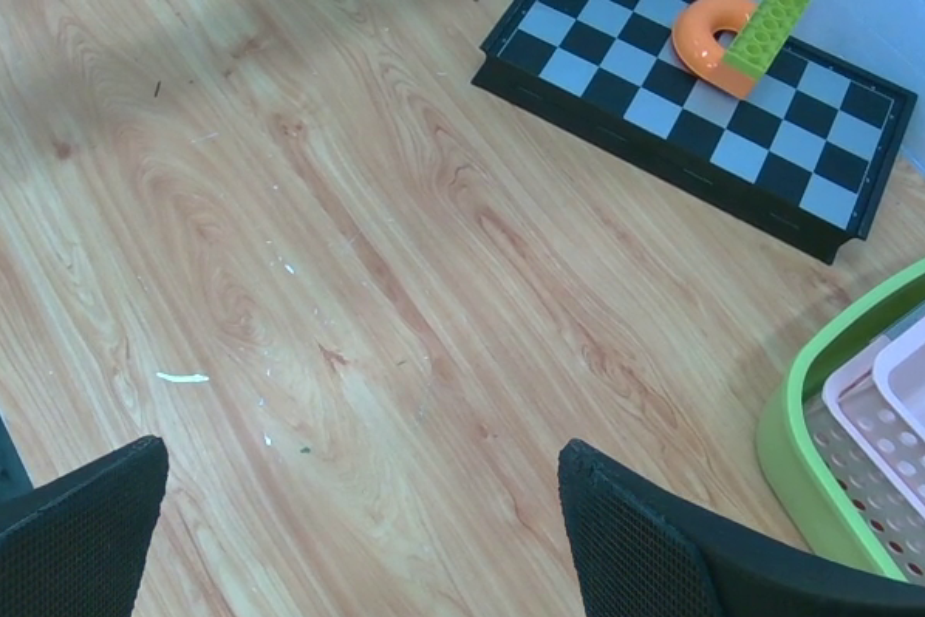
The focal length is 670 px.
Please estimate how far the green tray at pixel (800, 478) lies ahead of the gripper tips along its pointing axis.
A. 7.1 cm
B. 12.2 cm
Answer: B
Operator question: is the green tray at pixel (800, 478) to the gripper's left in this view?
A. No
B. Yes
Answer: A
